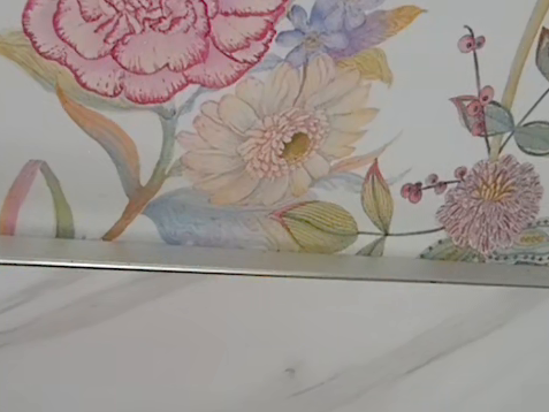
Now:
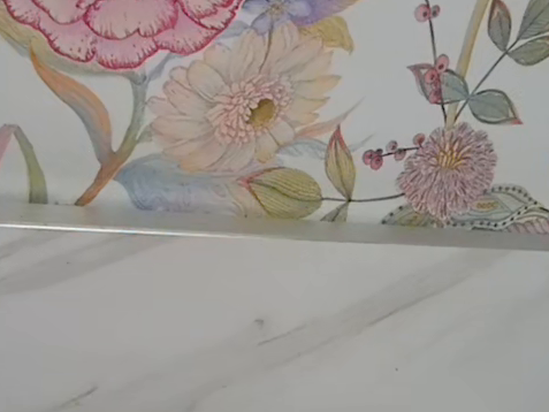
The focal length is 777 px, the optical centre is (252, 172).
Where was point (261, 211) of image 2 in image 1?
[294, 245]
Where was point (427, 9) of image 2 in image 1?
[471, 40]
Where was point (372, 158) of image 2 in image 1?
[411, 191]
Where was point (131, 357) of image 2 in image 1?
[156, 411]
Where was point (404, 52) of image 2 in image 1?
[446, 84]
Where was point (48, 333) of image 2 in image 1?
[72, 384]
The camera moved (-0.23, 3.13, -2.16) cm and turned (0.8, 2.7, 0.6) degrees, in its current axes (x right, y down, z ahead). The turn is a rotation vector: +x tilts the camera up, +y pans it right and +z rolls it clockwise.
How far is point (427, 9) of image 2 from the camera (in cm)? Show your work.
In image 1: (471, 40)
Lens distortion: small, but non-square pixels can throw off triangulation
Depth ~ 56.0 cm
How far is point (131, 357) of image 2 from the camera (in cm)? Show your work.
In image 1: (156, 411)
Lens distortion: small, but non-square pixels can throw off triangulation
Depth ~ 45.5 cm
